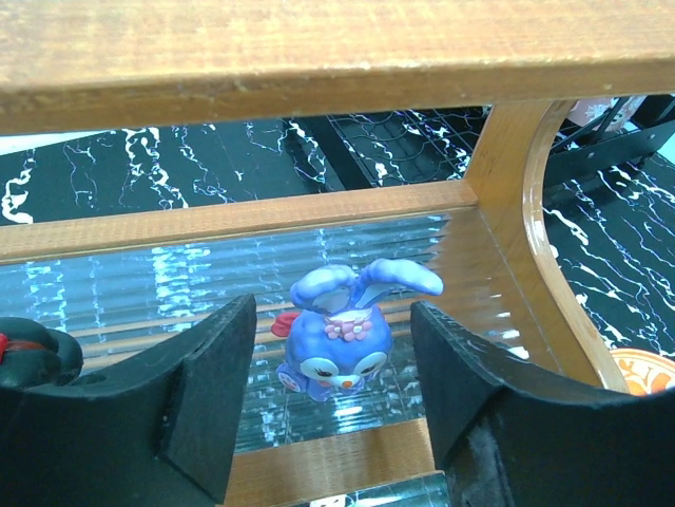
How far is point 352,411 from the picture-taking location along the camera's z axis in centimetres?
16.7

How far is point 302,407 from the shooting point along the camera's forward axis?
166mm

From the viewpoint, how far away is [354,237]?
217mm

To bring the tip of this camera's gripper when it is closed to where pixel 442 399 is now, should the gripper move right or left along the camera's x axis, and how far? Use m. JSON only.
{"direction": "right", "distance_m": 0.030}

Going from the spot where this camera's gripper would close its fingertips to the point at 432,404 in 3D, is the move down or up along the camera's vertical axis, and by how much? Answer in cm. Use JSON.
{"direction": "down", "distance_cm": 2.3}

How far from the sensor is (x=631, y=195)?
1.558ft

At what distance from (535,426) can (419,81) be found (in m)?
0.055

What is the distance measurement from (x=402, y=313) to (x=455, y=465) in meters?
0.101

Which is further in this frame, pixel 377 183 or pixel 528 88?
pixel 377 183

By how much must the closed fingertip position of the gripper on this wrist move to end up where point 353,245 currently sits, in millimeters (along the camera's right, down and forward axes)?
(10, -25, 65)

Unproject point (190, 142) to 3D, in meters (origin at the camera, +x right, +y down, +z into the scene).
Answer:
(-0.174, -0.135, 0.480)

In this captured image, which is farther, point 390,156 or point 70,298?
point 390,156

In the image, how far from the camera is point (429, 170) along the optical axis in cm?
47.8

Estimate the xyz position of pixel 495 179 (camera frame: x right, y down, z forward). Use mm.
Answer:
(80, -40, 210)

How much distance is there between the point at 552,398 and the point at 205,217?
185mm

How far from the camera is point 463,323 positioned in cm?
19.5

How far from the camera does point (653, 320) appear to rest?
377mm

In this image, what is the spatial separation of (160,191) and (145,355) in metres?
0.381

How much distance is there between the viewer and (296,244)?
21.3cm

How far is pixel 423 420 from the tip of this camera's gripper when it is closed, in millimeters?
56

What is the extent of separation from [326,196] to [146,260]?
97mm

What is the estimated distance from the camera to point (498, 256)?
0.699ft

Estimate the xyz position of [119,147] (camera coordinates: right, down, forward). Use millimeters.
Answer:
(-251, -126, 467)

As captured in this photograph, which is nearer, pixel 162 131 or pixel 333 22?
pixel 333 22

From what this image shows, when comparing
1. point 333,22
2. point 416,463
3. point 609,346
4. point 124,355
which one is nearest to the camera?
point 333,22

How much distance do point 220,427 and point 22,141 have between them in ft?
1.684

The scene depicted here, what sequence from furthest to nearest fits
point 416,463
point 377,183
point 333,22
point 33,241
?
1. point 377,183
2. point 33,241
3. point 416,463
4. point 333,22
